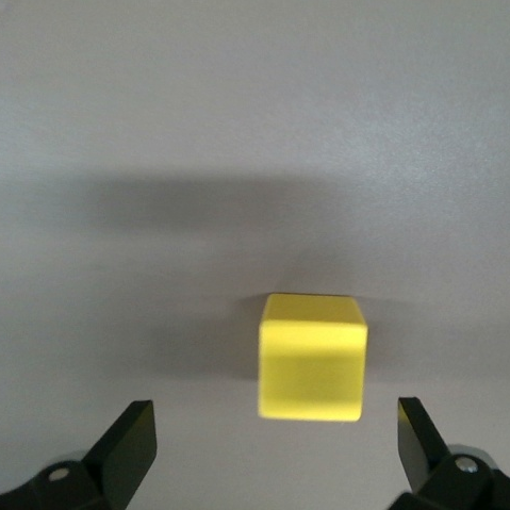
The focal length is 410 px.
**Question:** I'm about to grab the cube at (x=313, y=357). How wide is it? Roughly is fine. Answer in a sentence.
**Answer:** The span of the cube at (x=313, y=357) from edge to edge is 50 millimetres.

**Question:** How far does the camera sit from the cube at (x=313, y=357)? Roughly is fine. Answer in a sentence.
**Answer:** The cube at (x=313, y=357) lies at roughly 192 millimetres from the camera.

